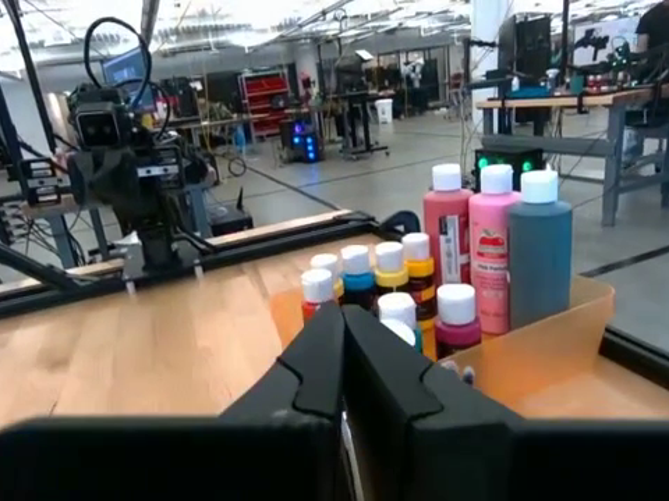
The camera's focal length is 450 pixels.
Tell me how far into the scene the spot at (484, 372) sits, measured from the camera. About 34.3 centimetres
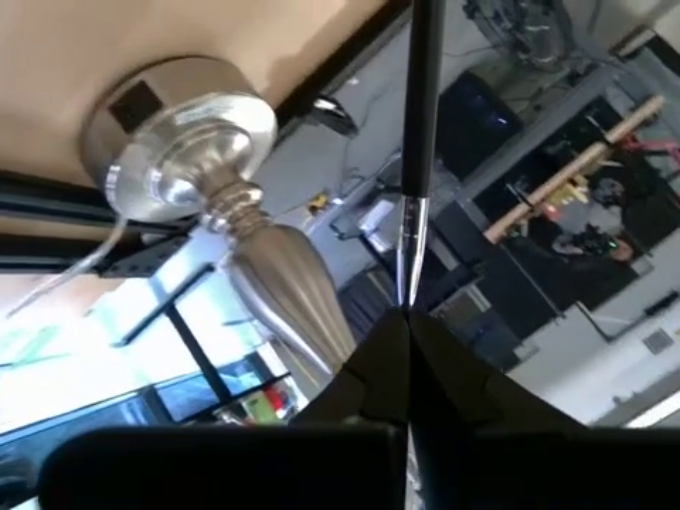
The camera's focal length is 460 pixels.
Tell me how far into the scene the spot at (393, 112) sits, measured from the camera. About 248.0 centimetres
